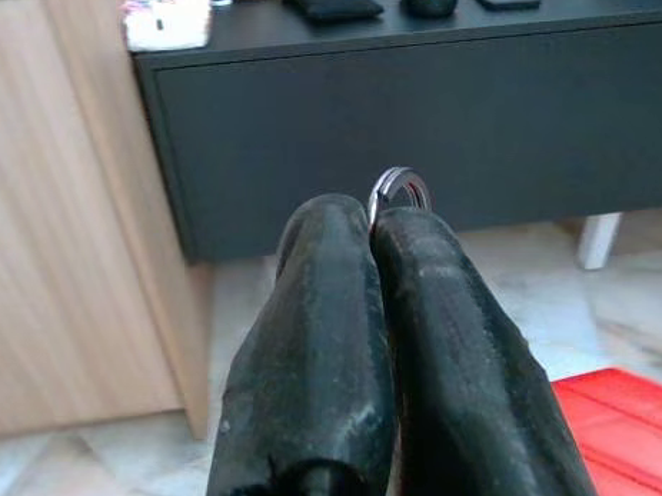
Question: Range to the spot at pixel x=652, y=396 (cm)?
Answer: Depth: 43.4 centimeters.

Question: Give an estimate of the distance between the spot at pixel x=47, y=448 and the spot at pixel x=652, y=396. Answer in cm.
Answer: Around 83.4 centimeters.

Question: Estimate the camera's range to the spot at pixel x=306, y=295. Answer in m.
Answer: That's 0.065 meters.

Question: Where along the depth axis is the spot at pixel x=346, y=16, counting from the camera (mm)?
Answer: The depth is 737 millimeters.

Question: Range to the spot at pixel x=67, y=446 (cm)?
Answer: Maybe 89.7 centimeters.

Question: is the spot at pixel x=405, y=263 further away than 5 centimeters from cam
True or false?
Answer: True

